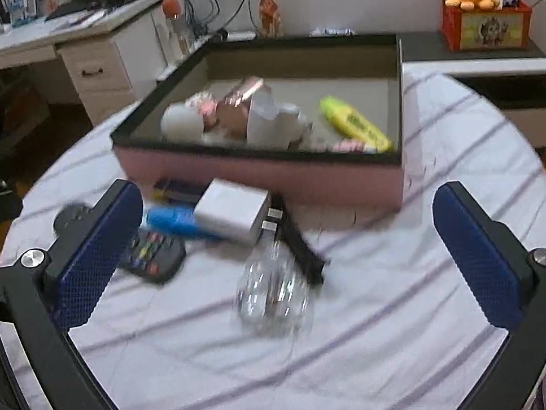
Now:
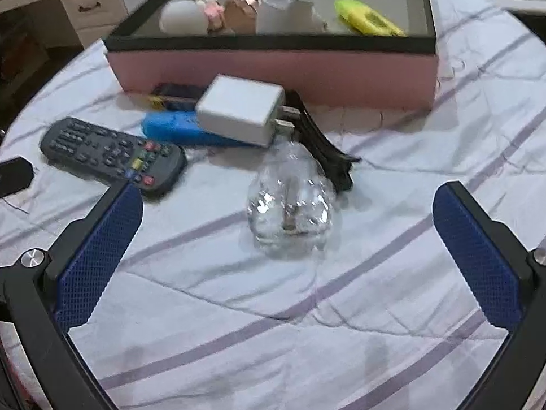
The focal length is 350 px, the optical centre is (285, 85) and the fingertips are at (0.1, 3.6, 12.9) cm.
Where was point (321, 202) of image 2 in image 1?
[297, 293]
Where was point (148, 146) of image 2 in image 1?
[153, 236]
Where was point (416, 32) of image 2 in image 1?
[389, 140]
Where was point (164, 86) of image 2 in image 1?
[165, 181]
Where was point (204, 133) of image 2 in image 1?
[201, 231]
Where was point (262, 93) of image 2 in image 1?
[250, 200]
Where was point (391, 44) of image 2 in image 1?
[362, 158]
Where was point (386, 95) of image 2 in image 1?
[359, 197]
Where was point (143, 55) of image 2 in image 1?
[146, 155]
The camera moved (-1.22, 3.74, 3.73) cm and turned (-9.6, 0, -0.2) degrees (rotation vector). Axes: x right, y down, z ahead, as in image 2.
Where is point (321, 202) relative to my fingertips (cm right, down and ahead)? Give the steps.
In image 1: (297, 293)
Lens distortion: large, but it mostly cancels out here
Without the rotation = (297, 293) rotated by (9.6, 0, 0.2) degrees = (295, 220)
Parallax in x = 295 - 321 = -26 px
Pixels from centre = 295 - 285 = 10 px
Depth = (focal length * move right - pixels from centre * move ahead) / parallax = (350 * (-1.22) - 10 * 3.73) / (-26) = (-427 - 37.3) / (-26) = -464.3 / (-26) = 17.9 cm
Right of the camera ~ 1.9 cm
Down from the camera ~ 6.2 cm
From the fingertips = (right, down, depth) - fingertips = (1.9, 6.2, 17.9) - (0.1, 3.6, 12.9) = (1.8, 2.6, 5.0) cm
Is that point where the fingertips would close? no
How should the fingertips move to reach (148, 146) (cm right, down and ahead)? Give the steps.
In image 1: (153, 236)
Lens distortion: too large to triangulate
Estimated depth ~ 23.4 cm
Right of the camera ~ -9.8 cm
Down from the camera ~ 4.3 cm
From the fingertips = (right, down, depth) - fingertips = (-9.8, 4.3, 23.4) - (0.1, 3.6, 12.9) = (-9.9, 0.7, 10.5) cm
Is that point where the fingertips would close? no
